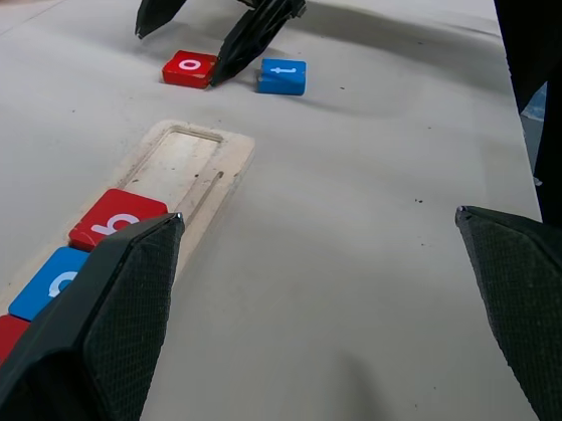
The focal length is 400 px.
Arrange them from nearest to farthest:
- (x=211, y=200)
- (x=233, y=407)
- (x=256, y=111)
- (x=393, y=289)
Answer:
(x=233, y=407) < (x=393, y=289) < (x=211, y=200) < (x=256, y=111)

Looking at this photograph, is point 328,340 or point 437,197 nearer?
point 328,340

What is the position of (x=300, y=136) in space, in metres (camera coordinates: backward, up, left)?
(-0.233, 0.044, -0.012)

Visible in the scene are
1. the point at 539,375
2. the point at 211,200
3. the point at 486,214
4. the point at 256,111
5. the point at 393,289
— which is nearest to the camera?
the point at 539,375

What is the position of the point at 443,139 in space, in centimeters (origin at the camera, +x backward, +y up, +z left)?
(-23.8, 4.4, -10.0)

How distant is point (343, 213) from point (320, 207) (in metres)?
0.012

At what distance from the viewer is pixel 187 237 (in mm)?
177

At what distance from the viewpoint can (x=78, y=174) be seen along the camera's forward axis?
20.5 centimetres

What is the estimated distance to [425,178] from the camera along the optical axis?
0.697 ft

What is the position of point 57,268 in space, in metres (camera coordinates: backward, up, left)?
(-0.155, -0.023, 0.088)

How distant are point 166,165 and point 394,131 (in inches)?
5.39

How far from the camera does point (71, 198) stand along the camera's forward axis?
19.4cm

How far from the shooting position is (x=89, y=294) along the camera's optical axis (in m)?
0.064

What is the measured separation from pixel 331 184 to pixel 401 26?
227mm

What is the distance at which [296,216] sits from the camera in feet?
0.622

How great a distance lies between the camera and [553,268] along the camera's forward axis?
67 mm

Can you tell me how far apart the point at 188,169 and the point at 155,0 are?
15.7cm

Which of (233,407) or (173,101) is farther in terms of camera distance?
(173,101)

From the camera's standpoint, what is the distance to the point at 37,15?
1.104 ft

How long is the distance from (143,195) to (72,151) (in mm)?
59

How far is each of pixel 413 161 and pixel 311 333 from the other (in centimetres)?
12.2

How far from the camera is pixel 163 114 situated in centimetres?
24.4

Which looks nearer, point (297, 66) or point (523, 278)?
point (523, 278)
